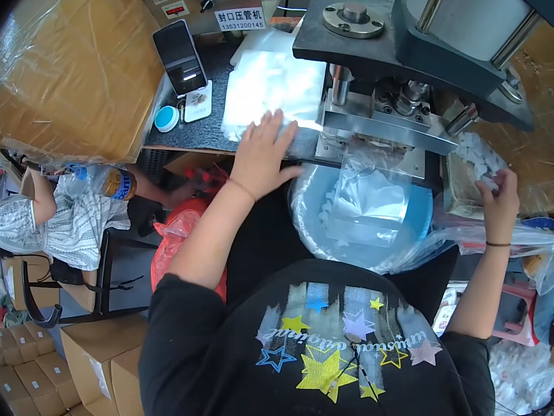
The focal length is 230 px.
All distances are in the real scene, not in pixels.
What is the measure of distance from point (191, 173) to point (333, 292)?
2.427ft

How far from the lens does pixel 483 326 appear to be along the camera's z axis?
24.0 cm

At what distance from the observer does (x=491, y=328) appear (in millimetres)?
234

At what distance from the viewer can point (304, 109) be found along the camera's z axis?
43.5 centimetres

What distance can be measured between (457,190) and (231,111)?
487 millimetres

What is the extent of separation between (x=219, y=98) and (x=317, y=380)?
54.2cm

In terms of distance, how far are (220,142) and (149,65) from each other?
0.26 metres

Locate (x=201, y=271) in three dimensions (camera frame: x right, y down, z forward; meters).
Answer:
(-0.129, 0.105, 0.362)

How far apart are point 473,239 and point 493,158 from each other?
182 millimetres

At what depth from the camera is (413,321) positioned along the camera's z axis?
11.49 inches

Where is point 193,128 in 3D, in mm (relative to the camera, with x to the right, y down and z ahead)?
(-186, -174, 463)

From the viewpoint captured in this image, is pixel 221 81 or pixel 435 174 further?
pixel 221 81

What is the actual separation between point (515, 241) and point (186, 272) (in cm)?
66.0

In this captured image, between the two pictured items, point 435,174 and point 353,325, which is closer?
point 353,325

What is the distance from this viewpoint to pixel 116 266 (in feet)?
3.73

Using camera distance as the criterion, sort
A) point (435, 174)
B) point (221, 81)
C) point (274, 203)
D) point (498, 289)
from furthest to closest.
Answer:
point (274, 203)
point (221, 81)
point (435, 174)
point (498, 289)

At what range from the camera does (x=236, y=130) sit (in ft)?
1.46

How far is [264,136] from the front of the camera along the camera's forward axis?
406 mm

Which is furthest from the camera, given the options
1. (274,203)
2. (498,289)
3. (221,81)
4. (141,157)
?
(141,157)

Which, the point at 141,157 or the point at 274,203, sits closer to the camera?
the point at 274,203

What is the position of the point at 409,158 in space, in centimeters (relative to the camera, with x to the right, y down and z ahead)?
(25.5, -9.9, 38.6)

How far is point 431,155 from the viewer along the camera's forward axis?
393 millimetres

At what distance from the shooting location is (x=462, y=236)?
368 millimetres
